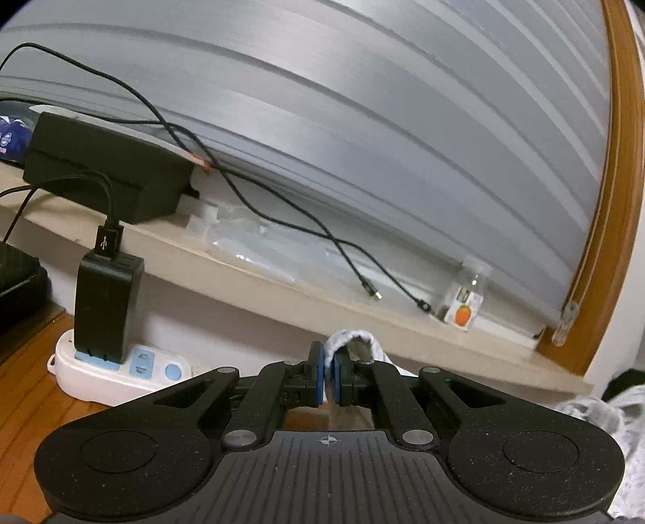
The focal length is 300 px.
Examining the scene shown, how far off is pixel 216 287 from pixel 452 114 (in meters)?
0.33

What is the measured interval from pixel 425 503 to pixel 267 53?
1.141ft

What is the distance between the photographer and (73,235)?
0.514ft

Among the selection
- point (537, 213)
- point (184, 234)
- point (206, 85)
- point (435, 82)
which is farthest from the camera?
point (537, 213)

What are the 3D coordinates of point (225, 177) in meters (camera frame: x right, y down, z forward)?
(-0.094, -0.083, 0.266)

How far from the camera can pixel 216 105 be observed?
25.7cm

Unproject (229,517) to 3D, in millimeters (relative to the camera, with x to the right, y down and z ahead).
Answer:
(-15, 39, 34)

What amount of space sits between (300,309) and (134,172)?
14.8 centimetres

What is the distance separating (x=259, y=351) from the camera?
25.5 centimetres

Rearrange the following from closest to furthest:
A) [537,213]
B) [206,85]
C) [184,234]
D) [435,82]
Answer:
[184,234], [206,85], [435,82], [537,213]

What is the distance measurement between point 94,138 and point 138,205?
0.204 feet

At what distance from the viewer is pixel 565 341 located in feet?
1.42

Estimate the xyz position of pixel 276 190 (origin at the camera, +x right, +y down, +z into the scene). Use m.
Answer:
(-0.048, -0.075, 0.293)

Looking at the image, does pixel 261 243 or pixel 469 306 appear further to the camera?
pixel 469 306

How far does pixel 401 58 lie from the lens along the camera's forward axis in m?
0.28

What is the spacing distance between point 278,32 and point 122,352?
327 mm

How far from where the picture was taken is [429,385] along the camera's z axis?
8.0 cm

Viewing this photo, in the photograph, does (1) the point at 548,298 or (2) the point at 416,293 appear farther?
(1) the point at 548,298

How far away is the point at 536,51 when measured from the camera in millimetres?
305

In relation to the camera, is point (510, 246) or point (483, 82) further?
point (510, 246)

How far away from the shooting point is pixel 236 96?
10.22 inches

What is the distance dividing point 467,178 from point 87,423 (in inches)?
15.73

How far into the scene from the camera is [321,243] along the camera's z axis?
1.015 feet
